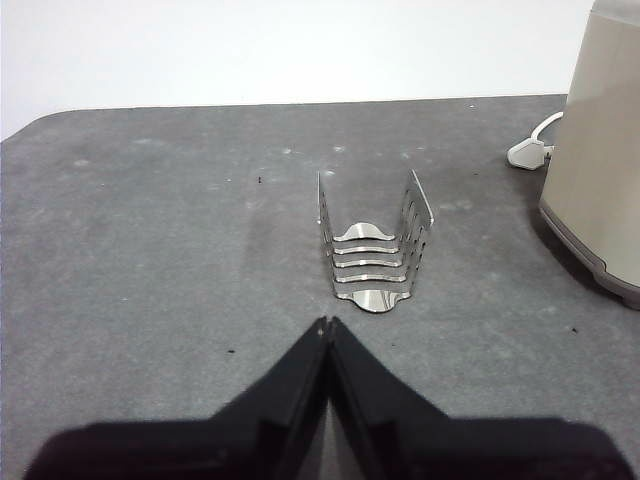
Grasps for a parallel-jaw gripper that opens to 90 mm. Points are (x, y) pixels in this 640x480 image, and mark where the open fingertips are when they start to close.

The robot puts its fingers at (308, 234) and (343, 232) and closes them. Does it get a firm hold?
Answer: Yes

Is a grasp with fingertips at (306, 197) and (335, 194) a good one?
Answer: No

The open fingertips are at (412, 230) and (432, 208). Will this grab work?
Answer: No

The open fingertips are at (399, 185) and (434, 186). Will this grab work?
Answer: No

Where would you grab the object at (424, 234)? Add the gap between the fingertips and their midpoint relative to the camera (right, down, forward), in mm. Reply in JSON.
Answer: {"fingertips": [[402, 215], [442, 216]], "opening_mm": 35, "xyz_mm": [86, -23, 410]}

